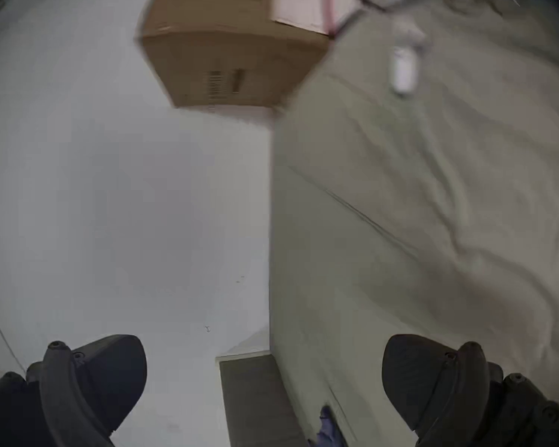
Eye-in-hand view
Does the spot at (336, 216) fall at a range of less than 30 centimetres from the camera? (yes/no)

No.

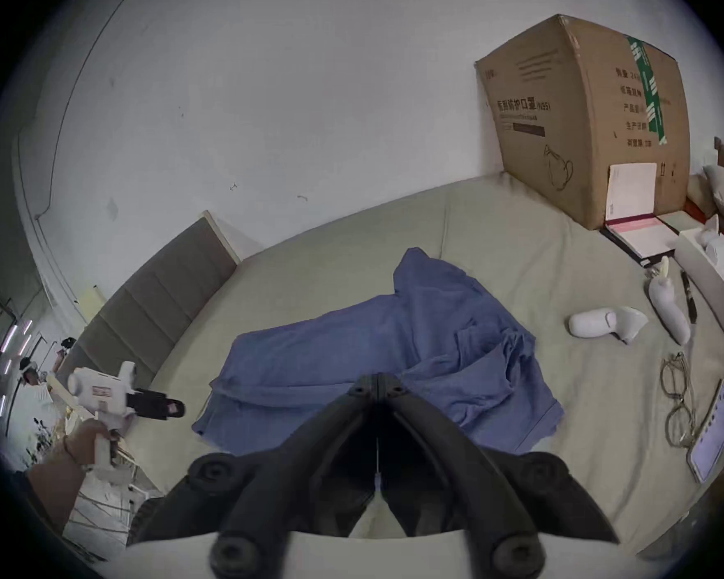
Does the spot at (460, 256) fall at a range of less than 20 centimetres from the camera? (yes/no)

No.

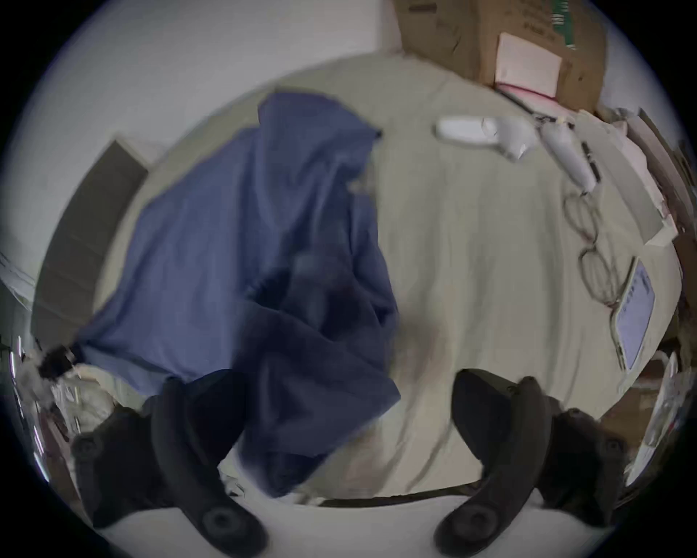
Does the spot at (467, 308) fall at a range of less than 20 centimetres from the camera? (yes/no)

Yes.

